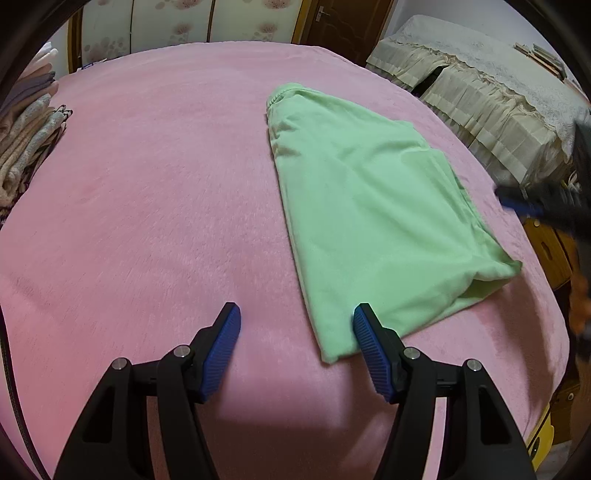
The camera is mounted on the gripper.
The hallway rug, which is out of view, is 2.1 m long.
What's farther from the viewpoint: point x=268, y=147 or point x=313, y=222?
Point x=268, y=147
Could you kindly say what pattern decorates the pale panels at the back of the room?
A floral pattern.
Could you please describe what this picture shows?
A black gripper with blue-padded fingers is positioned over a soft pink surface where a light green piece of fabric is laid out, with a stack of folded cloth to the left and furniture in the background.
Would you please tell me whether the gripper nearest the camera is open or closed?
It is open.
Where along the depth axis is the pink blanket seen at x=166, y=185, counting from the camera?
Approx. 15.2 centimeters
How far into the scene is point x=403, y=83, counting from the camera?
Approx. 95.0 centimeters
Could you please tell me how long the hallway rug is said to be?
The hallway rug is said to be 2.1 m long.
